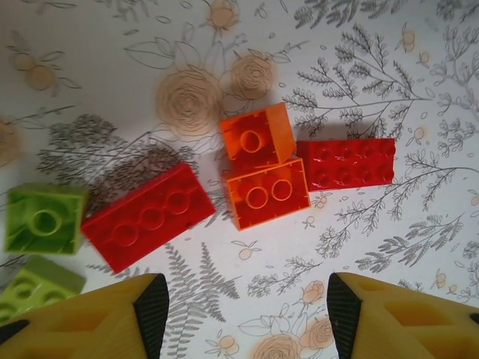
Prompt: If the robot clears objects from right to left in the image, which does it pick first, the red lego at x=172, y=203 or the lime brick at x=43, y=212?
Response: the red lego

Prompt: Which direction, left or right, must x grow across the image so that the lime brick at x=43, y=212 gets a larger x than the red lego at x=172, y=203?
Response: left

